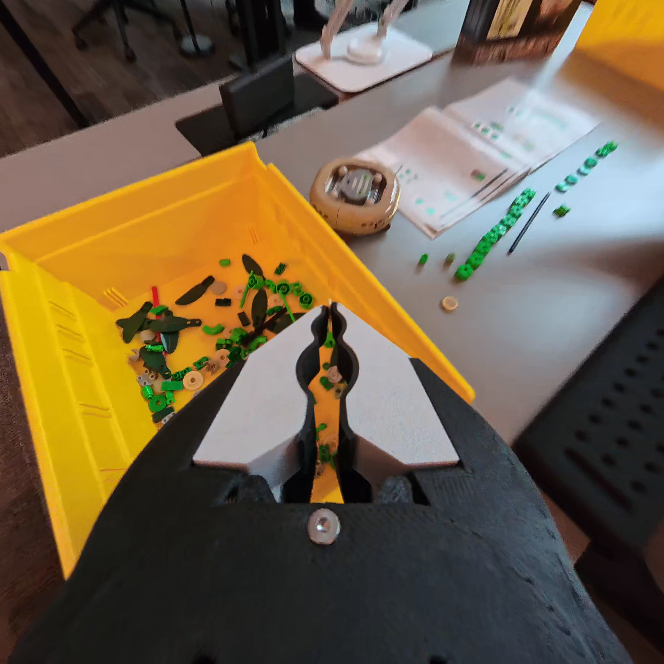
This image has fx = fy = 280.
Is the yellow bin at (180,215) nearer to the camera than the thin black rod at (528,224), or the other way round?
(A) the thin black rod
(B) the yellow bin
B
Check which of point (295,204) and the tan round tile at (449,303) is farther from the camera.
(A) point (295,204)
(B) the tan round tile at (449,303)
B
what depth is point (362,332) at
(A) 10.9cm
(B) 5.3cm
A
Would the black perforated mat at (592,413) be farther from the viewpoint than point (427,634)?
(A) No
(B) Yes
B
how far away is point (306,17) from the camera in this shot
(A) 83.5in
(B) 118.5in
A
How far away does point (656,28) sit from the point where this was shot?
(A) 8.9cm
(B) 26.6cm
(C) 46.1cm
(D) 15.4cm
C
